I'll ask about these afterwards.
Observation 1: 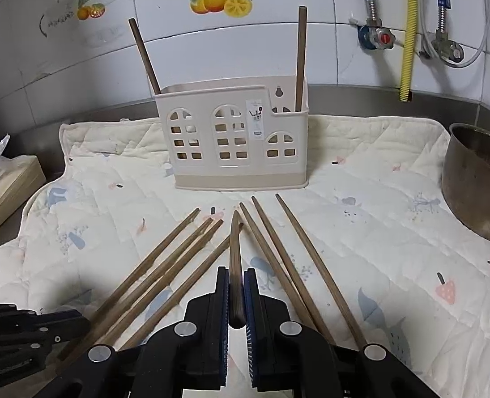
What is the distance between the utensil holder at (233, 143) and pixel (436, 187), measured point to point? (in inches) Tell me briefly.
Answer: Approximately 12 inches.
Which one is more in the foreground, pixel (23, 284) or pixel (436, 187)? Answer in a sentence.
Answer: Pixel (23, 284) is nearer.
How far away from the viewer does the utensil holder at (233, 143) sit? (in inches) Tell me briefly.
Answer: Approximately 13 inches.
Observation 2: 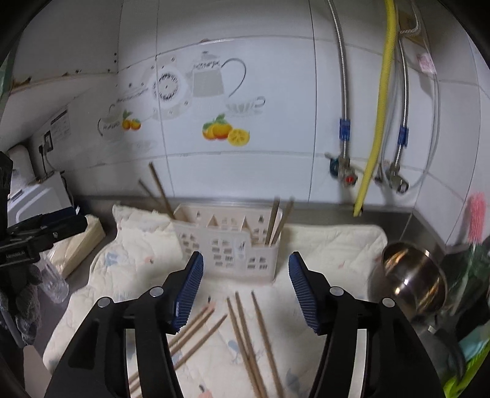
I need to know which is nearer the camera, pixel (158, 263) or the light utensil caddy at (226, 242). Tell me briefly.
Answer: Closer: the light utensil caddy at (226, 242)
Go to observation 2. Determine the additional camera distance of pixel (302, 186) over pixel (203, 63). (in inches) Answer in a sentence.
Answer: That's about 4 inches.
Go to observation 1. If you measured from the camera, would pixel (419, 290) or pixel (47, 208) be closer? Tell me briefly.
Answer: pixel (419, 290)
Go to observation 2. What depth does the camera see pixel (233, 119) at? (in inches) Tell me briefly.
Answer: Roughly 14 inches.
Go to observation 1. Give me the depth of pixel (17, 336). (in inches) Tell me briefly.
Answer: About 5 inches from the camera.
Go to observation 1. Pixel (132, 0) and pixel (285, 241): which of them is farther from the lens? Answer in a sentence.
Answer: Pixel (132, 0) is more distant.
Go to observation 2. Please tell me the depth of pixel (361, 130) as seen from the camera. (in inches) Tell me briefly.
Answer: Approximately 12 inches.
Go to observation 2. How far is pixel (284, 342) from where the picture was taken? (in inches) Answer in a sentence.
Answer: The depth is 10 inches.
